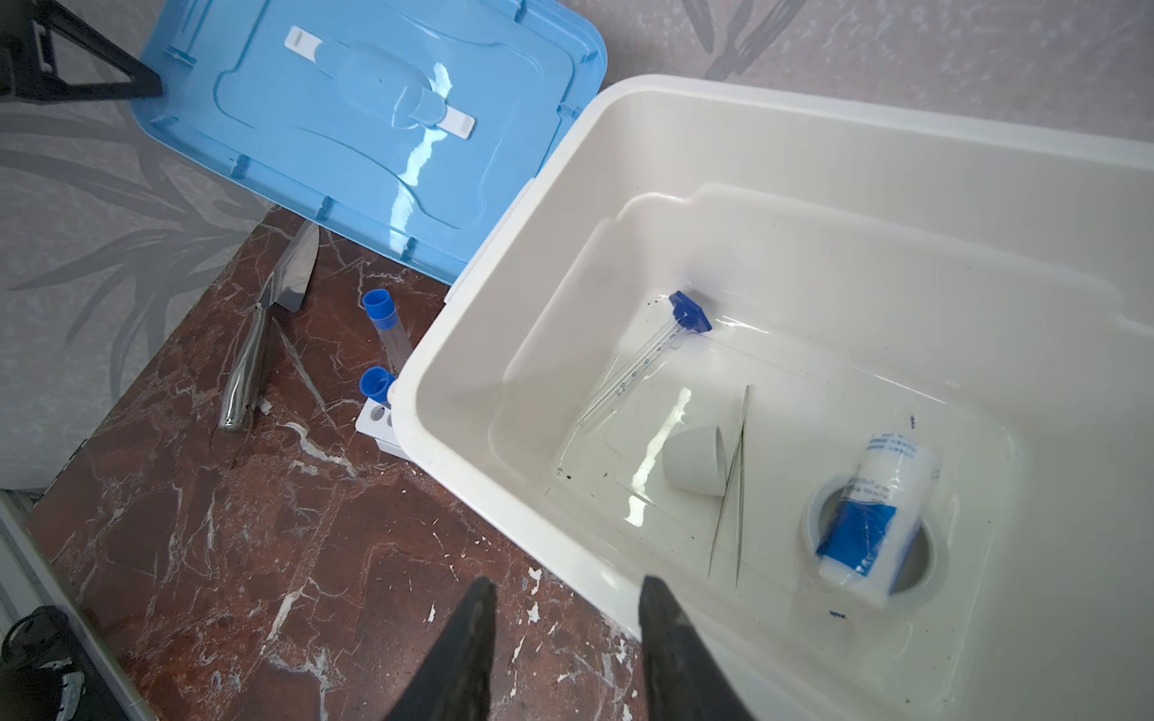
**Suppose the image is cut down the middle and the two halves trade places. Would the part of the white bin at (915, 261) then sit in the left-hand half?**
Yes

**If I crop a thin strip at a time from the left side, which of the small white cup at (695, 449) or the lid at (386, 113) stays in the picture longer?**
The small white cup

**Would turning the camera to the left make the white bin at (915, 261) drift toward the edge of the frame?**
Yes

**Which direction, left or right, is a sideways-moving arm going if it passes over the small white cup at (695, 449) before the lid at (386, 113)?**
Left

